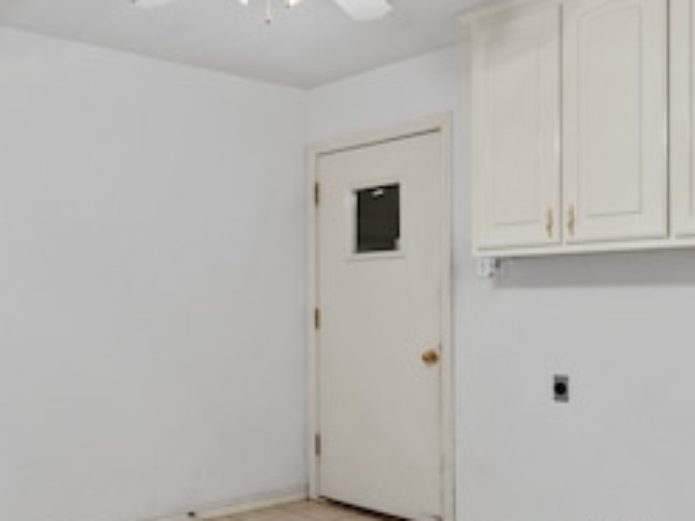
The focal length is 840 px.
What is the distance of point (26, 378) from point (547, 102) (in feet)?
8.63

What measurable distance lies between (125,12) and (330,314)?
2.08 m

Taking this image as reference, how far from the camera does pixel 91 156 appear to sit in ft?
13.4

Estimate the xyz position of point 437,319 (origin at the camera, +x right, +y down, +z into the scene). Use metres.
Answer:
(0.43, 0.31, 4.41)

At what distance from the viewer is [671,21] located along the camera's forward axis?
335 cm

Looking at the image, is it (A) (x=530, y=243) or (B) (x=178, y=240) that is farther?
(B) (x=178, y=240)

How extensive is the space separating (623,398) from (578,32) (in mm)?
1518

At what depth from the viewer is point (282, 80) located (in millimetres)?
4894

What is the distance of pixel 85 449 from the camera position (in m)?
3.99

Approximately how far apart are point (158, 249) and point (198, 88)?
0.93 meters

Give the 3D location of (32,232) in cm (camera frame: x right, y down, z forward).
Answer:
(-152, -14, 385)

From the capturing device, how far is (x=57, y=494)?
12.7ft

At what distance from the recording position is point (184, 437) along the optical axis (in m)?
4.41

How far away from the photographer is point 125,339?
13.7ft

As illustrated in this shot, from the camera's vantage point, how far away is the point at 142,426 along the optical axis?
4.23 meters

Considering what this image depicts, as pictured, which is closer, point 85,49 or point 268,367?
point 85,49

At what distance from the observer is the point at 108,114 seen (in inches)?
164

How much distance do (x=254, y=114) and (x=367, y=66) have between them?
69cm

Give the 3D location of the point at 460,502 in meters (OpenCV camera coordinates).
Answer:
(0.53, 1.22, 4.26)

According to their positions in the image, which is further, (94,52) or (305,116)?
(305,116)

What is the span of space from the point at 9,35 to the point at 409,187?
7.09 feet
